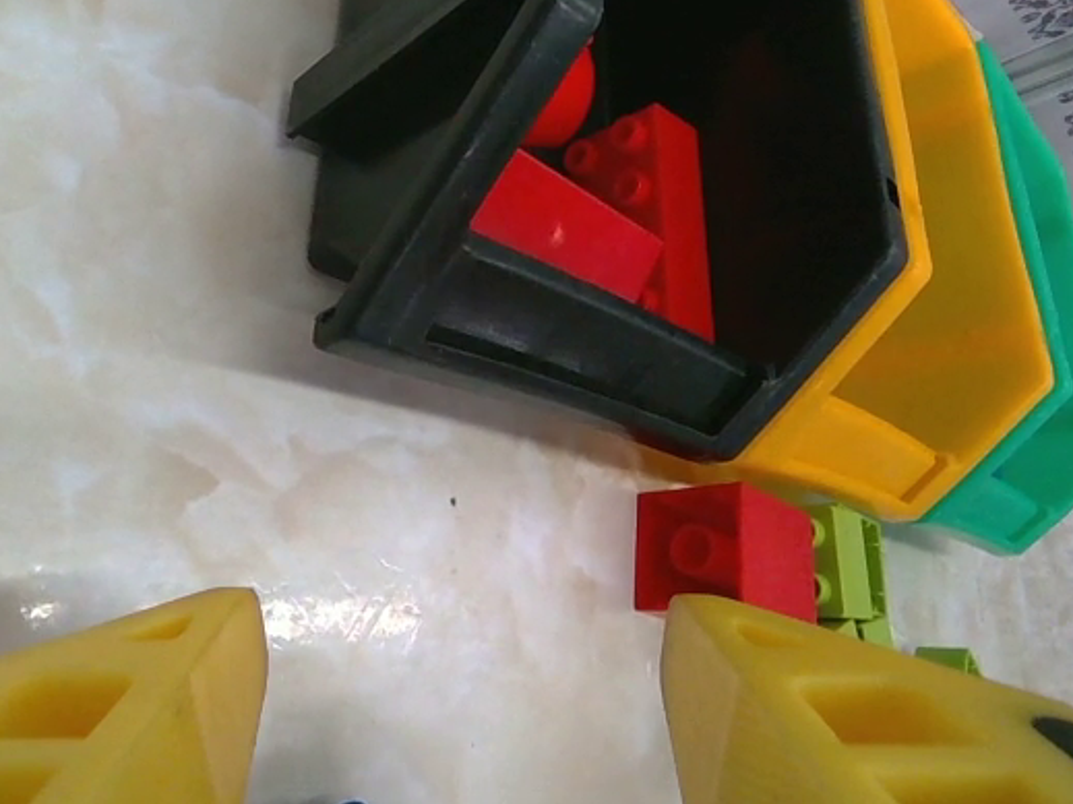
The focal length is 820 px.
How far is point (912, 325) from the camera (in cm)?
28.8
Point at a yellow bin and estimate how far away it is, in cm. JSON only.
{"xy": [941, 368], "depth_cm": 27.8}
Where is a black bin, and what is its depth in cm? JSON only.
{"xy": [722, 7], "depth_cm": 23.4}
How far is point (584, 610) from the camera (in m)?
0.20
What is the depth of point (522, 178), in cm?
16.7
